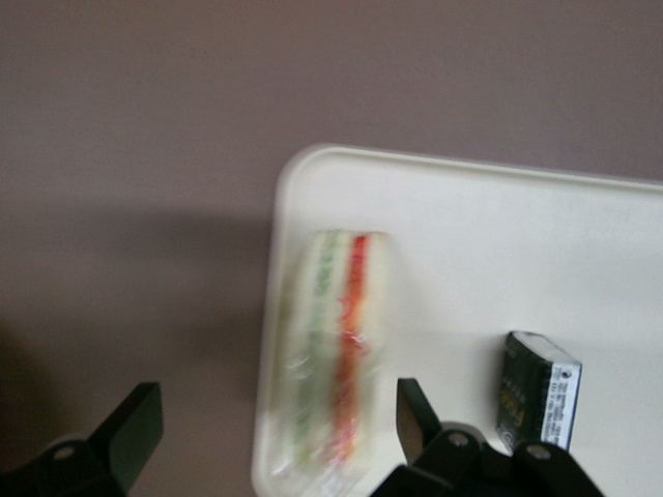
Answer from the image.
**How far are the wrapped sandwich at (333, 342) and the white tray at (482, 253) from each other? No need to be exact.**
12 cm.

